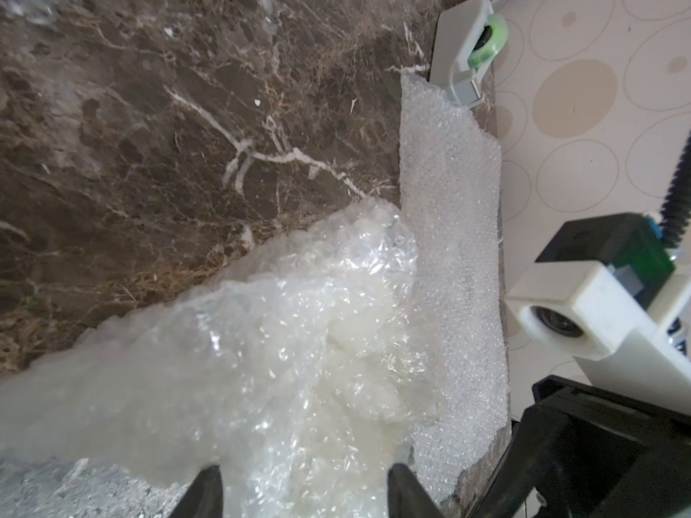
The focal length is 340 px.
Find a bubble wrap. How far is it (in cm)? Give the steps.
Pixel: (450, 154)
Edge pixels: (448, 101), (460, 472)
Size in the image = sqrt((460 - 448)^2 + (472 - 101)^2) = 371 px
True size ≈ 39.7 cm
Depth = focal length * true size / size in the image = 340 * 39.7 / 371 = 36.4 cm
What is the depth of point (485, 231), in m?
0.481
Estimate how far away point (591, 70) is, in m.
0.515
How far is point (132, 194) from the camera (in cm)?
15.1
